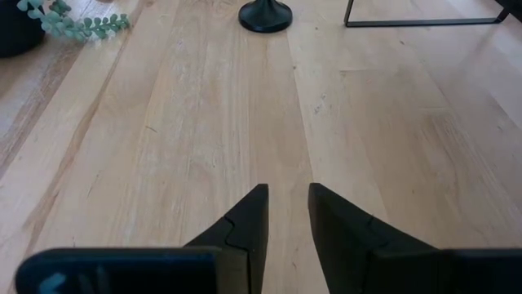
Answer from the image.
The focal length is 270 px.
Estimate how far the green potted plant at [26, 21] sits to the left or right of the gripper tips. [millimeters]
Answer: Probably 259mm left.
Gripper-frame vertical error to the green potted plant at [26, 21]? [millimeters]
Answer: It's 85mm up in the gripper's frame.
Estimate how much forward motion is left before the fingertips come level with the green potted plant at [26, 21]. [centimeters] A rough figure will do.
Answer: The green potted plant at [26, 21] is 21cm ahead.
